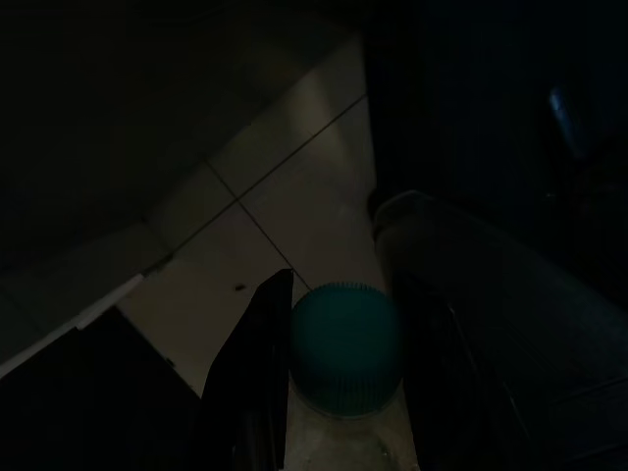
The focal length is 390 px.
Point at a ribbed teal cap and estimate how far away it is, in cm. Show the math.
Location: (345, 336)
Endpoints: (346, 284), (346, 416)
Size in pixels = 416 - 284 = 132 px
Physical size ≈ 3.0 cm
Depth = focal length · physical size / size in pixels = 390 · 3.0 / 132 = 8.9 cm
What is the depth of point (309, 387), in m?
0.089
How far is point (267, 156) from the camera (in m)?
0.594
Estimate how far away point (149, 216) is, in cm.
62.4
